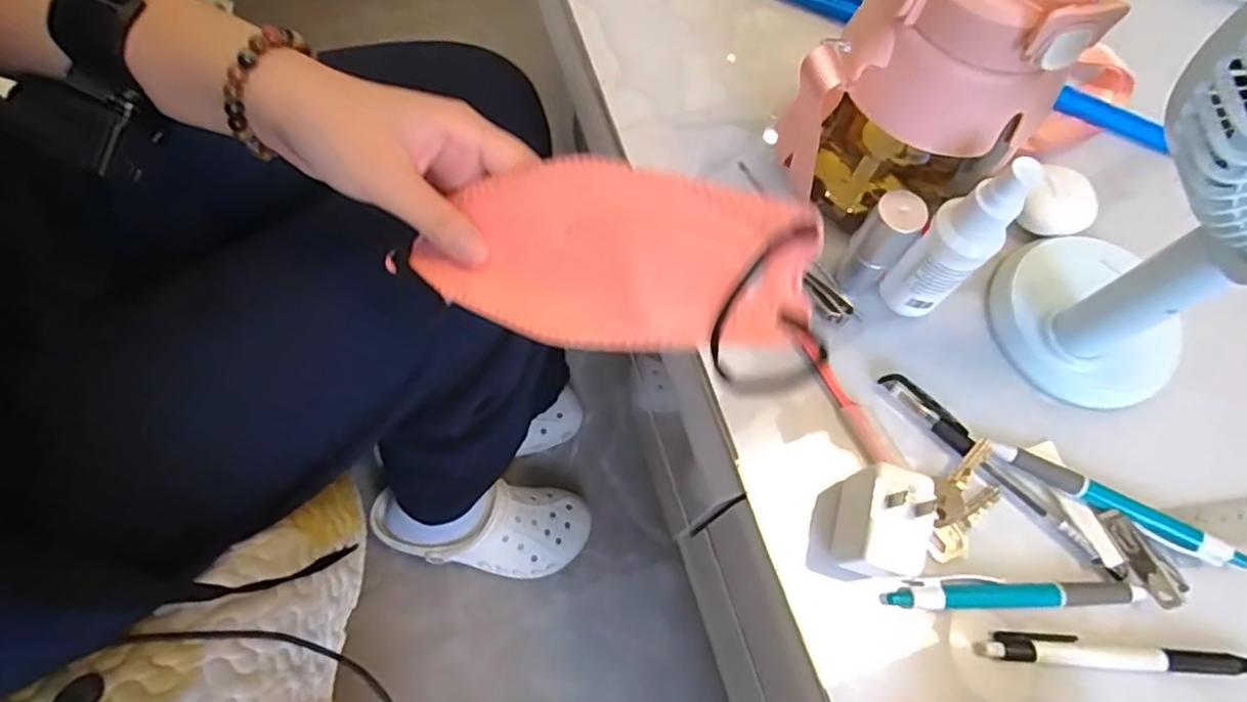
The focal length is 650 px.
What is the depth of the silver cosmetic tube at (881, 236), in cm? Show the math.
Edges: (917, 195), (842, 290)
Actual size across the view ≈ 6.4 cm
Apparent size = √((917 − 842)² + (290 − 195)²) = 121 px
Distance = focal length × actual size ÷ apparent size = 650 × 6.4 ÷ 121 = 34.4 cm
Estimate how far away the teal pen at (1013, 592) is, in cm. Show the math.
Edges: (880, 594), (1145, 594)
Actual size across the view ≈ 12.9 cm
Apparent size = 1145 − 880 = 265 px
Distance = focal length × actual size ÷ apparent size = 650 × 12.9 ÷ 265 = 31.6 cm
